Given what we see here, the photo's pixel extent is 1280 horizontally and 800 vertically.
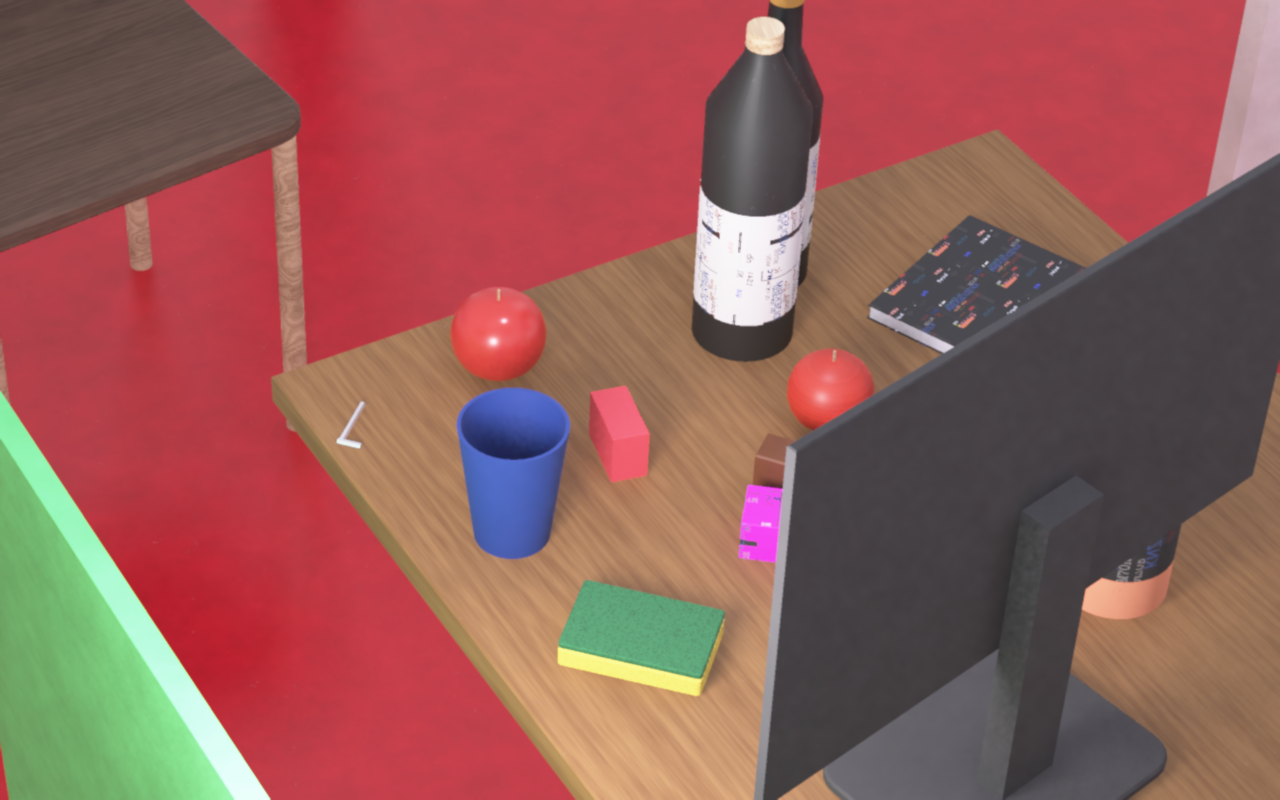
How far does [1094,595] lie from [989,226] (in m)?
0.477

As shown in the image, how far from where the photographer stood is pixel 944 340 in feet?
8.286

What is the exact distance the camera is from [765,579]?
2316 millimetres

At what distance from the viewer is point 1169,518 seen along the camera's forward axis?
2148 mm

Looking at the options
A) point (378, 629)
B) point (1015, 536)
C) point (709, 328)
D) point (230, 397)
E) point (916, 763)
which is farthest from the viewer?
point (230, 397)

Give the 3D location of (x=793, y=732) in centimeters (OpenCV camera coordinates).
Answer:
(10.0, 21.6, 191.6)

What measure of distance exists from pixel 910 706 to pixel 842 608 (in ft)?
0.555

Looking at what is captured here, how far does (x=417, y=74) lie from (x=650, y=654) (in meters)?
2.068

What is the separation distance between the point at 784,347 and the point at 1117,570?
401mm

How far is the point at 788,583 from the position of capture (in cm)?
181.0

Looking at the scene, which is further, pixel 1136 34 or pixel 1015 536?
pixel 1136 34

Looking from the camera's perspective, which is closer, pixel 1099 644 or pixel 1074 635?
pixel 1074 635

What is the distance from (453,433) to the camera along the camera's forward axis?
7.984 ft

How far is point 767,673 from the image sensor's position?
1.864 m

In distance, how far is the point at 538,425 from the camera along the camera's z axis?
231.5cm

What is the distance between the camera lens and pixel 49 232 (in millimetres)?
3140

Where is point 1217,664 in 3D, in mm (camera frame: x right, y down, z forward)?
(444, 203, 2264)
